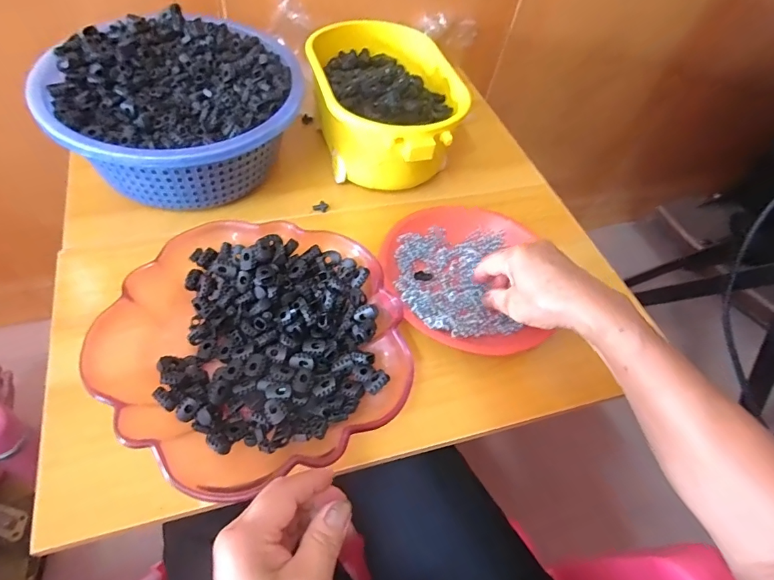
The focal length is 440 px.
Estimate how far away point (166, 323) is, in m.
0.357
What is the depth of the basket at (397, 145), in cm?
57.2
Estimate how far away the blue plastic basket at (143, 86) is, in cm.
51.6
